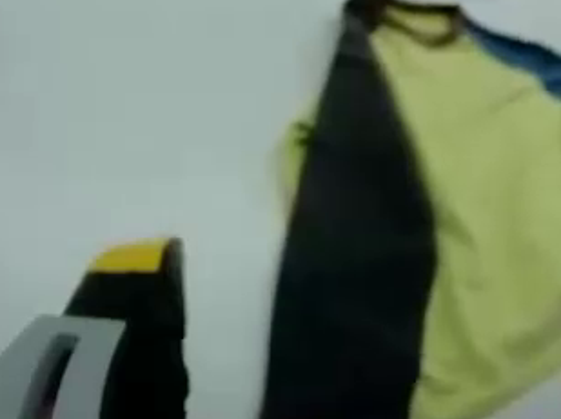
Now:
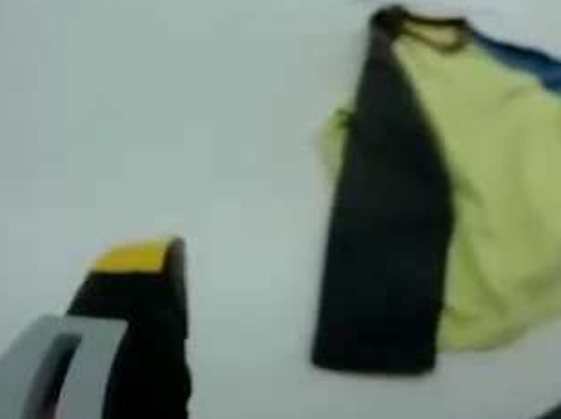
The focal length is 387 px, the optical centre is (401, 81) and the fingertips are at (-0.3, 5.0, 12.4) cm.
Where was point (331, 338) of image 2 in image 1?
[281, 413]
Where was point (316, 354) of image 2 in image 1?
out of view
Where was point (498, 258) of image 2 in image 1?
[486, 311]
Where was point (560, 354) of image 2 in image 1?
[553, 416]
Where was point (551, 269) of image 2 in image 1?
[547, 322]
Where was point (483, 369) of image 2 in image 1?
out of view
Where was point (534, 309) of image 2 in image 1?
[527, 370]
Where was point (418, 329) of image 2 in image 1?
[389, 400]
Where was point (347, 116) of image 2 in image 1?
[307, 132]
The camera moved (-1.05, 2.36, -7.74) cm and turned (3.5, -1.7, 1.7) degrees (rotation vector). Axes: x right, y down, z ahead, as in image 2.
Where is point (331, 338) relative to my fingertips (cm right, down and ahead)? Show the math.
Same point in image 1: (281, 413)
Lens distortion: too large to triangulate
Estimated depth ~ 21.9 cm
Right of the camera ~ -4.8 cm
Down from the camera ~ 17.6 cm
Offset = (right, down, depth) - fingertips = (-4.8, 17.6, 21.9) - (-0.3, 5.0, 12.4) = (-4.5, 12.6, 9.5) cm
Between the fingers? no
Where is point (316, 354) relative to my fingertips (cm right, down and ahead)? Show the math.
Same point in image 1: out of view, so can't triangulate
Estimated depth ~ 20.7 cm
Right of the camera ~ -5.7 cm
Down from the camera ~ 18.3 cm
Offset = (right, down, depth) - fingertips = (-5.7, 18.3, 20.7) - (-0.3, 5.0, 12.4) = (-5.4, 13.3, 8.3) cm
Between the fingers? no
